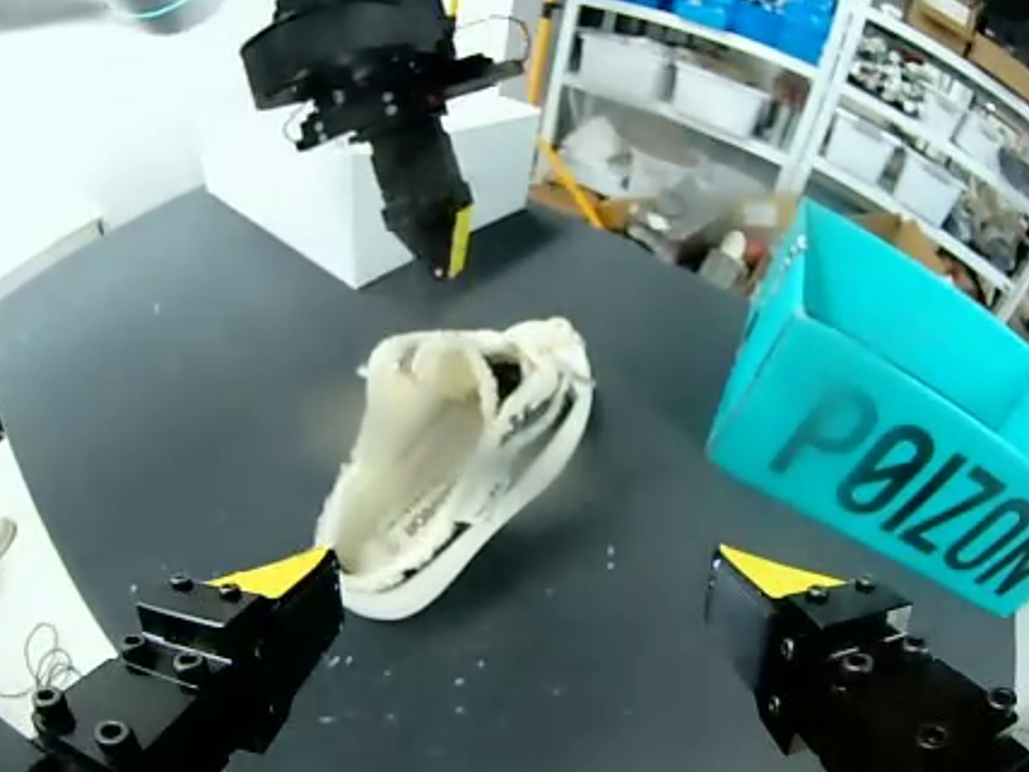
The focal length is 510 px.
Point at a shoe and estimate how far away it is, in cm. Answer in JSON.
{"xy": [504, 440], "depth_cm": 28.8}
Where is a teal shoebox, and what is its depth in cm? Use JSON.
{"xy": [890, 408], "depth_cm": 28.6}
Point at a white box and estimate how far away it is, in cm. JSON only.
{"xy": [926, 186], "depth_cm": 149.0}
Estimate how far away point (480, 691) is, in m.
0.248
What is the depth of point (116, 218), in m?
1.065
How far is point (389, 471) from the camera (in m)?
0.301
